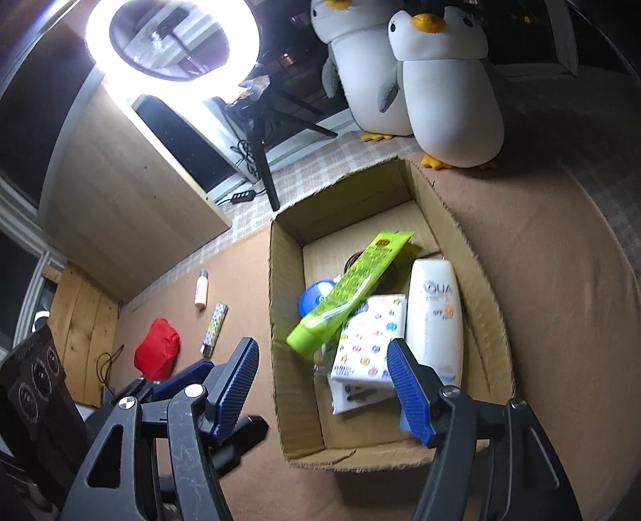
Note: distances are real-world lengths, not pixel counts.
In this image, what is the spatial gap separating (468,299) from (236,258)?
34.1 cm

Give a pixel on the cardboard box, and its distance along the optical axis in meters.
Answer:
[276, 320], 0.220 meters

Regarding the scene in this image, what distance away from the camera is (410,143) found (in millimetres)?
322

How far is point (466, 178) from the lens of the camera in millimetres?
247

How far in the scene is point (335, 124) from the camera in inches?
16.63

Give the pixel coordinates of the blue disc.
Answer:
(314,298)

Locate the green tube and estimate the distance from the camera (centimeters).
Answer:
[352,293], 21.3 centimeters

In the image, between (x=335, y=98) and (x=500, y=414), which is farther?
(x=335, y=98)

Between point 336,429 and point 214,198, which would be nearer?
point 336,429

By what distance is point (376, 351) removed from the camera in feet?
0.585

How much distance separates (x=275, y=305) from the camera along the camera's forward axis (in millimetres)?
228

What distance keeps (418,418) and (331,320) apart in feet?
0.436

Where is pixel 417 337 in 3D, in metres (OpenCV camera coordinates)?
(0.072, 0.045, 0.174)

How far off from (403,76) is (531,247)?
22.1cm

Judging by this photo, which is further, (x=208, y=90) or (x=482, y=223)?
(x=208, y=90)

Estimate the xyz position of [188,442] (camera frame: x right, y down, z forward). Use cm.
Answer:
(-3.7, 4.5, 5.0)

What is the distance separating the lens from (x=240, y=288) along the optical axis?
35.3 centimetres

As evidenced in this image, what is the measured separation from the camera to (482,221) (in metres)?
0.218

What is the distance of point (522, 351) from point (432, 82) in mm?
262

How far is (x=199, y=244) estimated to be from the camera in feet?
1.575
